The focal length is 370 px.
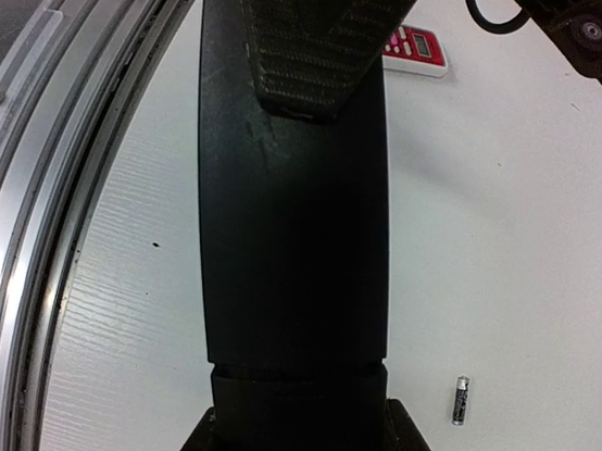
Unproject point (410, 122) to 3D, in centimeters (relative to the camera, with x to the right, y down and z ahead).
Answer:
(9.8, -9.3, 31.9)

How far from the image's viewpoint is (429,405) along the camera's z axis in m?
0.272

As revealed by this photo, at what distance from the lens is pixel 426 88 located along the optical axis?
33.6 cm

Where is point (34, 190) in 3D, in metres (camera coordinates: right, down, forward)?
(-0.173, -0.024, 0.199)

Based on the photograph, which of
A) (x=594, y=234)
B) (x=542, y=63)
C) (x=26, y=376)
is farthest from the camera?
(x=542, y=63)

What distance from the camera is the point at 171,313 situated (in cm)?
22.6

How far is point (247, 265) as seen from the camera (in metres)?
0.072

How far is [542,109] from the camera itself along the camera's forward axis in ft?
1.344

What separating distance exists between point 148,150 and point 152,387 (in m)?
0.159

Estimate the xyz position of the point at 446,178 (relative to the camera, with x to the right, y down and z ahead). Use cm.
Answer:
(13.1, -4.3, 32.0)

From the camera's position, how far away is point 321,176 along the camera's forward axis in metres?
0.072

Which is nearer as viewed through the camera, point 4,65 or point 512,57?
point 4,65

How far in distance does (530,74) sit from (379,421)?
1.702ft

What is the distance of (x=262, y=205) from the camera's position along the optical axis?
7.1 cm

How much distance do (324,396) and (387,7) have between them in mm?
81

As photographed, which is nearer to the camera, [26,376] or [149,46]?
[26,376]

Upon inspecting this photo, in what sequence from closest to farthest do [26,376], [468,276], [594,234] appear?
[26,376] < [468,276] < [594,234]

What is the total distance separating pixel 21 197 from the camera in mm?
195

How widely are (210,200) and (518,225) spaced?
36.6cm

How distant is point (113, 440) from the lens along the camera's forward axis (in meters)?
0.195

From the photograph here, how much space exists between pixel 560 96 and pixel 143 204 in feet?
1.831

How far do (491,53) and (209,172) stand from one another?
1.510 ft
